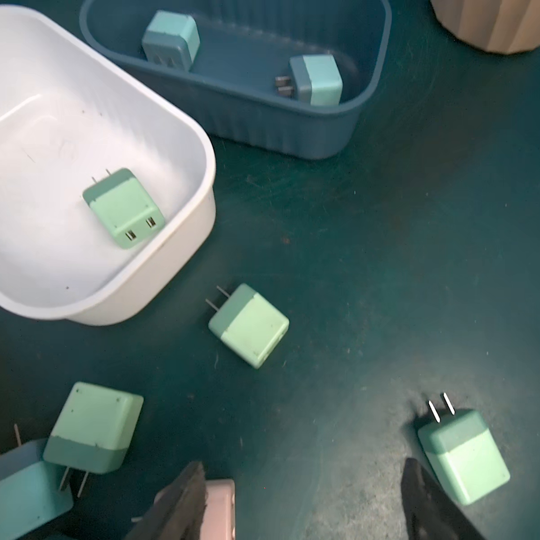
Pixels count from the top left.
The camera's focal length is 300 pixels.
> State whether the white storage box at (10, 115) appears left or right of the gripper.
Pretty sure it's left.
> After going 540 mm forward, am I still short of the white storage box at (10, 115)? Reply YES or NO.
NO
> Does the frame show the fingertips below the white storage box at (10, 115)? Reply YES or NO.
YES.
